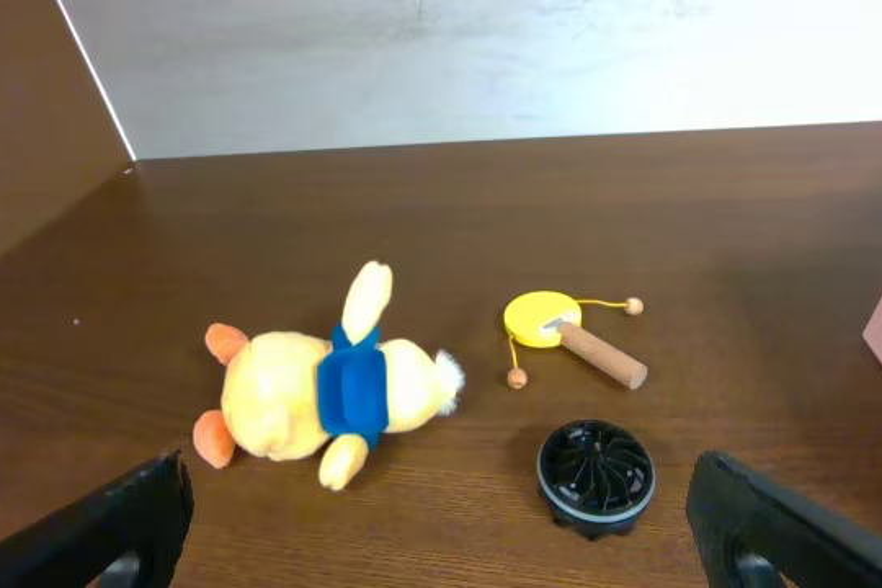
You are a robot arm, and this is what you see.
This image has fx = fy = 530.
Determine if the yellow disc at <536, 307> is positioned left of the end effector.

no

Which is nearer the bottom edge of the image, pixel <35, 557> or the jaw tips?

Pixel <35, 557>.

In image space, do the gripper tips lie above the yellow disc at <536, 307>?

No.

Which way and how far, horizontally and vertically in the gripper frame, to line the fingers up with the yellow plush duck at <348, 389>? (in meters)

0.046 m left / 0.084 m down.

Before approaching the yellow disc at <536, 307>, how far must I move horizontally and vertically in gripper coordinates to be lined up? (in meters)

0.061 m right / 0.088 m down.

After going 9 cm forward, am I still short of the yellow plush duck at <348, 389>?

yes

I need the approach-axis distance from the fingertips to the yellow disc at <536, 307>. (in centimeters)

Approximately 23.8 cm.

